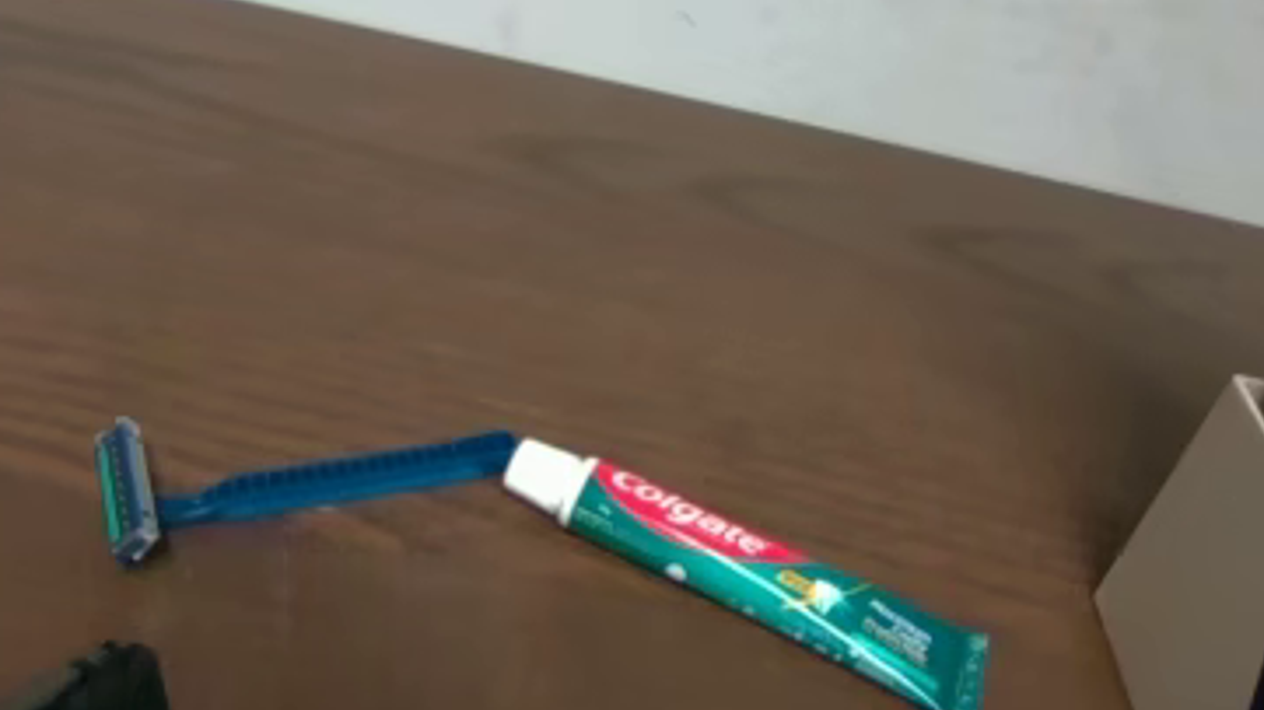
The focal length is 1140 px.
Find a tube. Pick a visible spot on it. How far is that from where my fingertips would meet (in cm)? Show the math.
Where the fingertips would meet: pixel (675, 695), depth: about 9.5 cm
Tube: pixel (751, 571), depth: about 31.6 cm
Forward = object depth - fingertip depth = 31.6 - 9.5 = 22.1 cm
Right of the fingertips: about 1.9 cm
Down from the fingertips: about 4.4 cm
Straight-line distance = sqrt(forward^2 + right^2 + down^2) = sqrt(22.1^2 + 1.9^2 + 4.4^2) = 22.6 cm
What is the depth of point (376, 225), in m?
0.45
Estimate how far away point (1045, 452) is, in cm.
42.4
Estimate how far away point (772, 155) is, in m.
0.59
